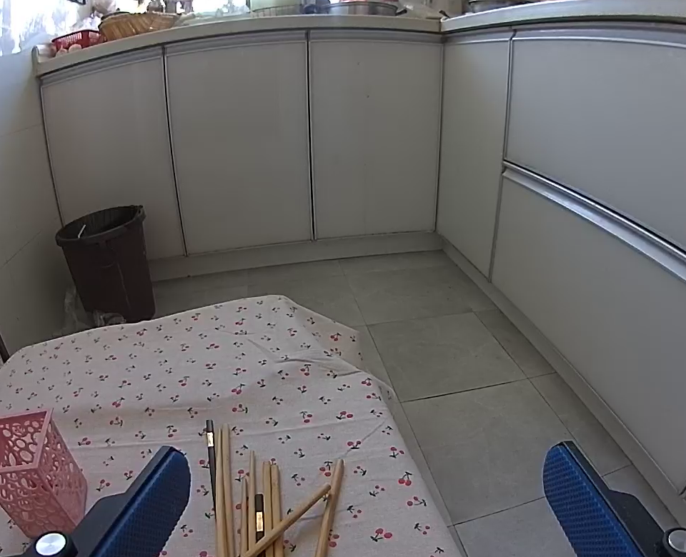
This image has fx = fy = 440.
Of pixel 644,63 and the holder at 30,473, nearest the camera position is the holder at 30,473.
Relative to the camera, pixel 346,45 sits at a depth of 1129 mm.
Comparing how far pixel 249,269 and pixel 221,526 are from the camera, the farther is pixel 249,269.
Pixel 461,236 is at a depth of 1253 mm.
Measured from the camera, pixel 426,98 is 1233 mm away.
